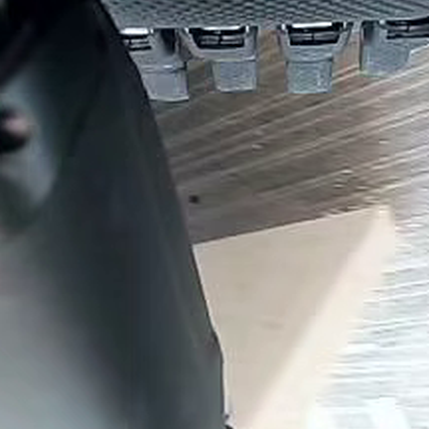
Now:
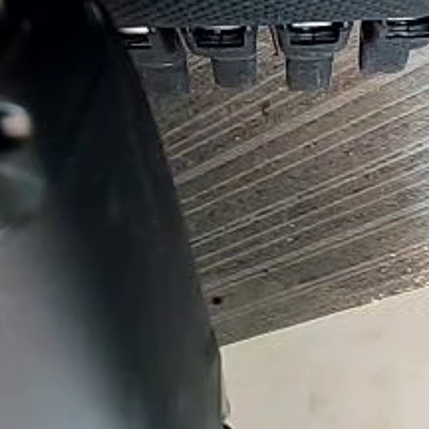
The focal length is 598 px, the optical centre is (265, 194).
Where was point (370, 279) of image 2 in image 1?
[326, 193]
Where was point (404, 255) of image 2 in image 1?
[358, 172]
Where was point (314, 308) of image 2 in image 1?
[275, 216]
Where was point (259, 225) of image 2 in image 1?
[230, 129]
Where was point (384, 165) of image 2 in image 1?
[342, 80]
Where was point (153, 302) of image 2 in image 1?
on the gripper
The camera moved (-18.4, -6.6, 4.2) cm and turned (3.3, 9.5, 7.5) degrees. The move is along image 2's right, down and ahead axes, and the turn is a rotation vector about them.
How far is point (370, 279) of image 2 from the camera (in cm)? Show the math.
In image 1: (326, 193)
Lens distortion: small
Corrected for the turn = (326, 193) rotated by (-3.3, -9.5, -7.5) degrees = (228, 226)
Parallax in x = 228 − 370 = -142 px
Pixels from centre = 228 − 265 = -37 px
Depth = (focal length × move right − pixels from centre × move ahead) ÷ parallax = (598 × (-18.4) − (-37) × 4.2) ÷ (-142) = (-11003.2 − (-155.4)) ÷ (-142) = -10847.8 ÷ (-142) = 76.4 cm
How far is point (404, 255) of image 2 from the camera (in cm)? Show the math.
In image 1: (358, 172)
Lens distortion: small
Corrected for the turn = (358, 172) rotated by (-3.3, -9.5, -7.5) degrees = (257, 201)
Parallax in x = 257 − 404 = -147 px
Pixels from centre = 257 − 265 = -8 px
Depth = (focal length × move right − pixels from centre × move ahead) ÷ parallax = (598 × (-18.4) − (-8) × 4.2) ÷ (-147) = (-11003.2 − (-33.6)) ÷ (-147) = -10969.6 ÷ (-147) = 74.6 cm
